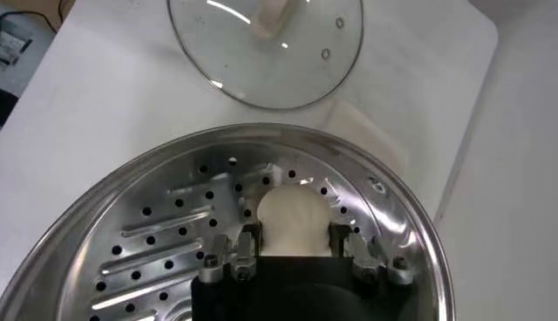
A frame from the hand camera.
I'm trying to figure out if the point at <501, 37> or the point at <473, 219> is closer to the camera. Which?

the point at <473, 219>

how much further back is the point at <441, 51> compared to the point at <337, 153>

about 23.7 cm

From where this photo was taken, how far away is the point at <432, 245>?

about 24.4 cm

